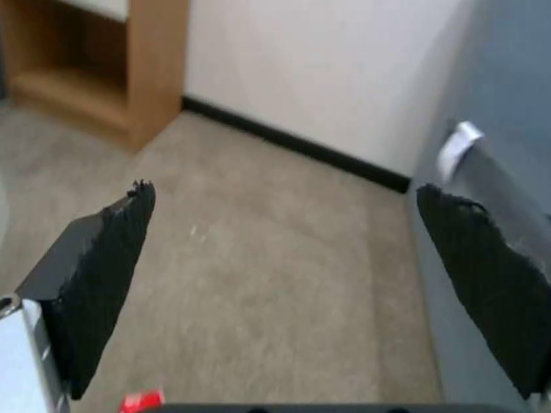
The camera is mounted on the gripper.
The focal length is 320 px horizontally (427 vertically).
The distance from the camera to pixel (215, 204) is 32.6 inches.
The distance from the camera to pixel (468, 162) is 25.3 inches.
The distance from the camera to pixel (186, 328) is 22.3 inches.
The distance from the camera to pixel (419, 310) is 29.4 inches.
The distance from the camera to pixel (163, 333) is 21.5 inches.
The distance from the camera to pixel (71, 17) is 40.3 inches.
